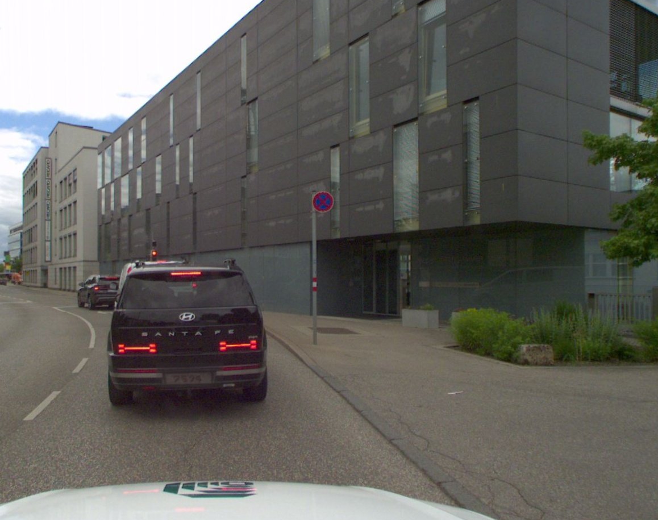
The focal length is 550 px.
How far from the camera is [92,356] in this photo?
9.86 meters

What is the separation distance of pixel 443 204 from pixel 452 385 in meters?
8.98

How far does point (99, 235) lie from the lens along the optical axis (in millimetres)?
45931

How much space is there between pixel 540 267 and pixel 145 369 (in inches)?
568

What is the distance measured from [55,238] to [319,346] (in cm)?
6348

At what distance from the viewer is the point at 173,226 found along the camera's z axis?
104 ft

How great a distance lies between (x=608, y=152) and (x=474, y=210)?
3.83 meters

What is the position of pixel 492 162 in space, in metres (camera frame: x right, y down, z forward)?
(3.79, -2.34, 14.87)

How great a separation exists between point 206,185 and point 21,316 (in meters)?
11.5

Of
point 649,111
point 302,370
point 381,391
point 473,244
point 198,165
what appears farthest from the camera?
point 198,165

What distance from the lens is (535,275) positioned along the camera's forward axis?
17.8m

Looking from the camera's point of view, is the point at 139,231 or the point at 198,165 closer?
the point at 198,165

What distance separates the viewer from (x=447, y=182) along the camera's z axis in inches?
628

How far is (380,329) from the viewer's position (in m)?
15.1

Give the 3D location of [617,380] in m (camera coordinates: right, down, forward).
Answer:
(3.84, 1.67, 8.76)

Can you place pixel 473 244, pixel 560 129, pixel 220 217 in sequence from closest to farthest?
pixel 560 129
pixel 473 244
pixel 220 217

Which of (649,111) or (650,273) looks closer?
(649,111)

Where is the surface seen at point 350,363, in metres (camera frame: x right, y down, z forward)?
(0.26, 1.64, 9.09)

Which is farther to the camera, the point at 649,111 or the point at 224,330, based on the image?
the point at 649,111

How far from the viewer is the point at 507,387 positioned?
304 inches

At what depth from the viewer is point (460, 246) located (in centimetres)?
1951

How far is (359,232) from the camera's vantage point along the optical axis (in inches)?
734

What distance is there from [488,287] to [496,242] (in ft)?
4.53
